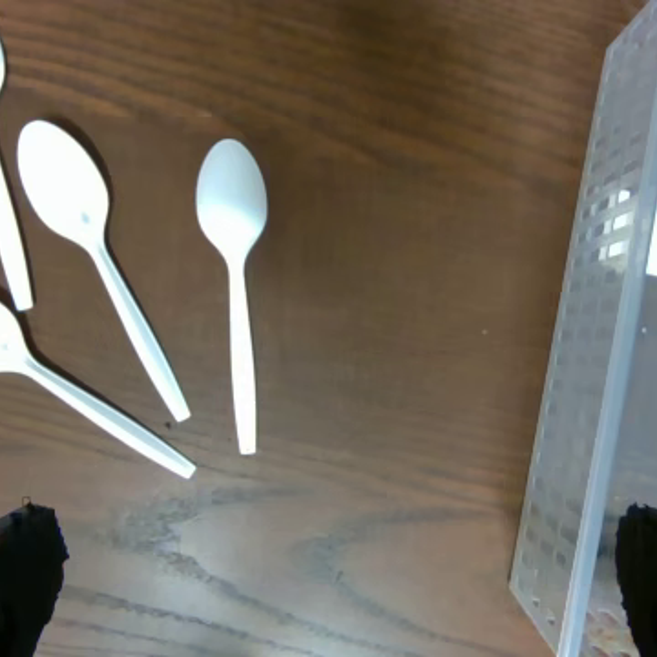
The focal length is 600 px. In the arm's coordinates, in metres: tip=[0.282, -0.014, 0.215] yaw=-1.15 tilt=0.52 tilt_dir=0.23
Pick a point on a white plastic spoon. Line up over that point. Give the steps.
White plastic spoon: at (229, 192)
Spot straight below the gripper: (285, 412)
Offset right in the picture ≈ -0.032 m
Offset up in the picture ≈ 0.117 m
Picture right, in the arm's axes = (cos(yaw), sin(yaw)) = (cos(-1.15), sin(-1.15)) = (0.408, -0.913)
Picture up, in the arm's axes = (-sin(yaw), cos(yaw)) = (0.913, 0.408)
Move = offset right × picture right + offset up × picture up = -0.032 × (0.408, -0.913) + 0.117 × (0.913, 0.408) = (0.094, 0.077) m
New position = tip + move = (0.282, -0.014) + (0.094, 0.077) = (0.376, 0.063) m
Distance to move = √(0.094² + 0.077²) = 0.122 m
Lined up already (within 0.02 m)? 0.122 ≥ 0.02, so no
